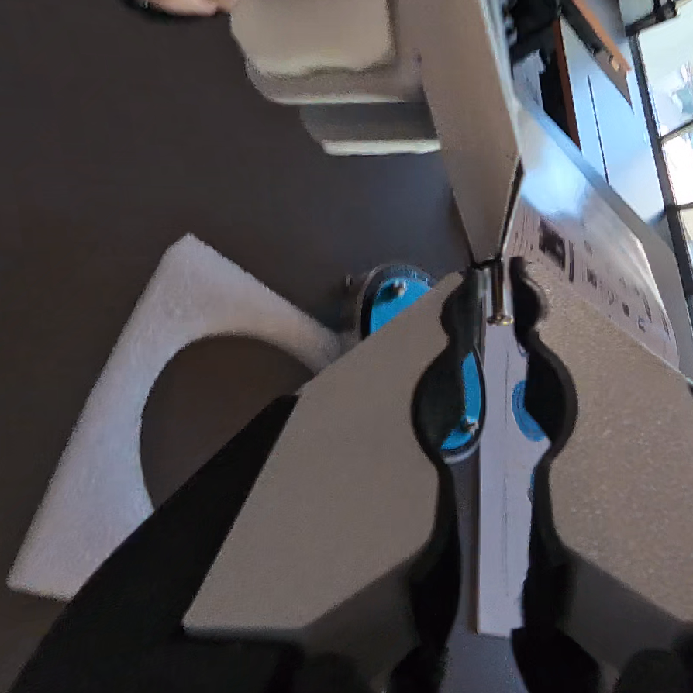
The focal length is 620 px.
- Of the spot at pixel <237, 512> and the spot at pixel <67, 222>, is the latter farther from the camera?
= Yes
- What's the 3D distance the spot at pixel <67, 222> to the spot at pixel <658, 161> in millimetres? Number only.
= 4671
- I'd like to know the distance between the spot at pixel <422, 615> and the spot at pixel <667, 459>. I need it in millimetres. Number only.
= 37
